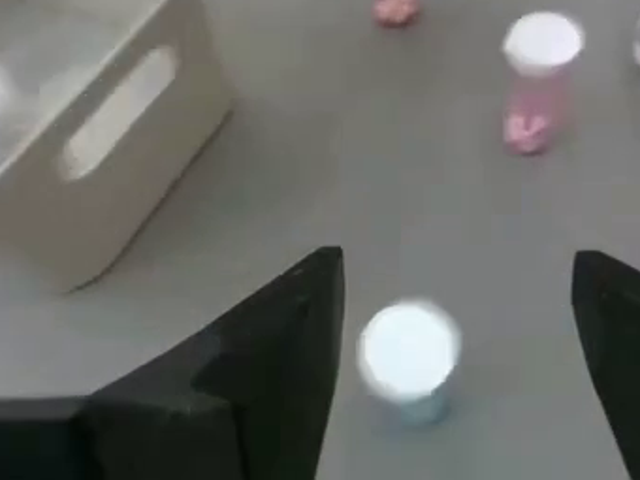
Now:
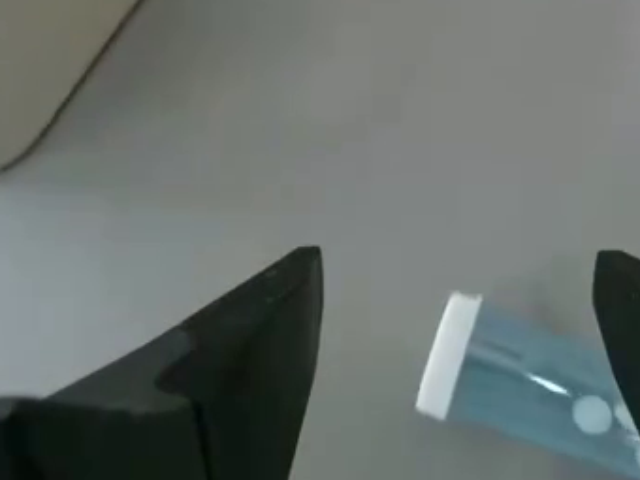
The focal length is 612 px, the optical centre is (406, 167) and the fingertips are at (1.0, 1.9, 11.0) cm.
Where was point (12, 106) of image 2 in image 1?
[102, 240]
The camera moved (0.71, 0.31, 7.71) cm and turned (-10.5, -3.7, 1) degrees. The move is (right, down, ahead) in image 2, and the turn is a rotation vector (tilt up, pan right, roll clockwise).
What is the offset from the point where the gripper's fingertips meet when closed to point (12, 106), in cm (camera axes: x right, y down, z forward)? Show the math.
Match in image 1: (102, 240)
Lens distortion: small
Without the rotation = (102, 240) rotated by (10.5, 3.7, -1) degrees = (152, 132)
Parallax in x = 152 - 12 = 140 px
Pixels from centre = 152 - 406 = -254 px
Depth = (focal length * move right - pixels from centre * move ahead) / parallax = (612 * 0.71 - (-254) * 7.71) / 140 = (434.52 - (-1958.34)) / 140 = 2392.86 / 140 = 17.1 cm
Right of the camera = (x - centre x) * depth / focal length = (12 - 406) * 17.1 / 612 = -11.0 cm
Down from the camera = (y - centre y) * depth / focal length = (106 - 167) * 17.1 / 612 = -1.7 cm
Offset = (right, down, depth) - fingertips = (-11.0, -1.7, 17.1) - (1.0, 1.9, 11.0) = (-12.0, -3.6, 6.1) cm
If I closed now, would that point be between the fingertips? no
